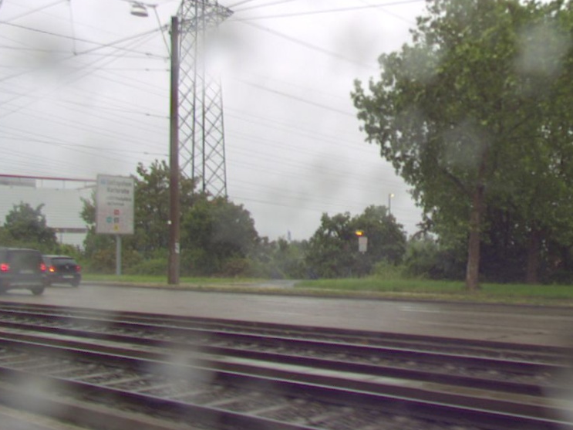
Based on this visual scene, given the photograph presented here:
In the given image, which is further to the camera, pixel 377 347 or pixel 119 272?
pixel 119 272

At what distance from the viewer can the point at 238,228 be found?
5061 cm

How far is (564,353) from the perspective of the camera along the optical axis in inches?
397

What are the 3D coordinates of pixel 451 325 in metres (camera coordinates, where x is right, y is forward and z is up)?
(3.51, 15.97, -2.27)

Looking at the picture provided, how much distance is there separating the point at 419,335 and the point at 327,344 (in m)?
2.45

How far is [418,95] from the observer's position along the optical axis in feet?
89.5

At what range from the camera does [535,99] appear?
939 inches

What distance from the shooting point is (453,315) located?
19.2 meters

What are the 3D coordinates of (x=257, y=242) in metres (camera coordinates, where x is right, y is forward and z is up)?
(-2.16, 59.99, -2.09)

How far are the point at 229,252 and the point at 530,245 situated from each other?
19.0 metres

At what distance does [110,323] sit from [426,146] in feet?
44.0

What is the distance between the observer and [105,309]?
73.5 feet

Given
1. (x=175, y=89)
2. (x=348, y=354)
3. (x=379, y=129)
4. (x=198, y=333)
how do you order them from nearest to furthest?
1. (x=348, y=354)
2. (x=198, y=333)
3. (x=379, y=129)
4. (x=175, y=89)

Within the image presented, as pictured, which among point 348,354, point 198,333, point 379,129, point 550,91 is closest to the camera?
point 348,354

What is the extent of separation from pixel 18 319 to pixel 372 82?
16701 mm

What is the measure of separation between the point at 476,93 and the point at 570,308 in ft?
32.2

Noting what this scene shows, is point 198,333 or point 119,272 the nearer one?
point 198,333

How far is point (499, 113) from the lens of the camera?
23128mm

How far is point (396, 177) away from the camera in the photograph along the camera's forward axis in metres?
30.9

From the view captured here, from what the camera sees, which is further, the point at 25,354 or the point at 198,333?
the point at 198,333

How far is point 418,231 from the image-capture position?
46.0 m

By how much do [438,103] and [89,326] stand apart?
15.8 meters

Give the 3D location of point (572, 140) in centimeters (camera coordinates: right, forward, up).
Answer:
(1207, 3149, 307)
